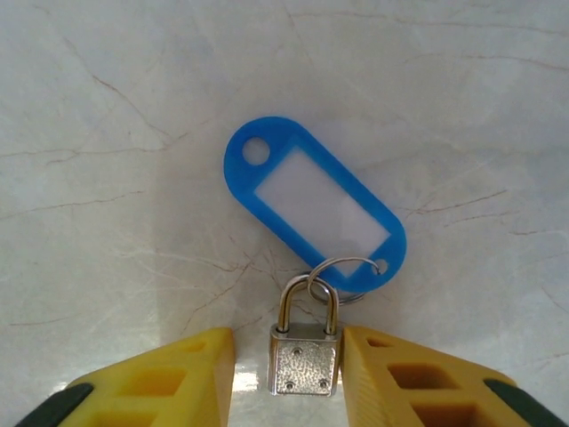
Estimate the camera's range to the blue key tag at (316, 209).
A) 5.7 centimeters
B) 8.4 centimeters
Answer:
B
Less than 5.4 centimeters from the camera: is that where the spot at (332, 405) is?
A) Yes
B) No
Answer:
B
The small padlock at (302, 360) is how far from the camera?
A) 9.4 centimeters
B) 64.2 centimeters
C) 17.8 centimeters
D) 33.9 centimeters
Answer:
A
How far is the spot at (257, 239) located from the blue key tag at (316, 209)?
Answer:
1.6 centimeters
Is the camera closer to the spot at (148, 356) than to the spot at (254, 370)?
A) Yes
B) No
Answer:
A
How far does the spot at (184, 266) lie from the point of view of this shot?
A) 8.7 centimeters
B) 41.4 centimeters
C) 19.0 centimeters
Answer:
A
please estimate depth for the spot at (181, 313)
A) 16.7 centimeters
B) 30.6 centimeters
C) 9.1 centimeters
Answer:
C
